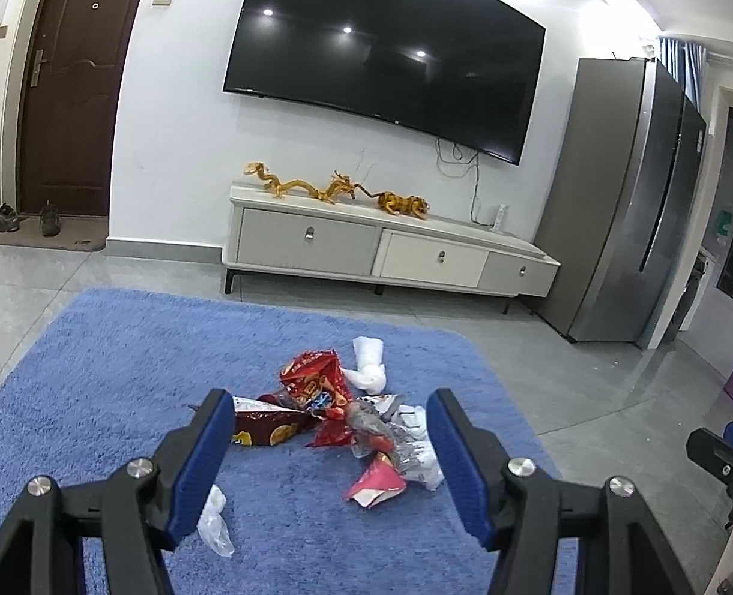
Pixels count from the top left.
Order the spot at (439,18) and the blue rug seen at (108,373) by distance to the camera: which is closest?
the blue rug seen at (108,373)

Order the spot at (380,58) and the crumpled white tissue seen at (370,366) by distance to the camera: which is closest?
the crumpled white tissue seen at (370,366)

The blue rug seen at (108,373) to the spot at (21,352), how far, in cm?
95.0 centimeters

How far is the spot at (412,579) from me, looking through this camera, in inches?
8.2 inches

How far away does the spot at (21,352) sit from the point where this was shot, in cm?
77.0 centimeters

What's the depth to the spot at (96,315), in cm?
37.0 centimeters

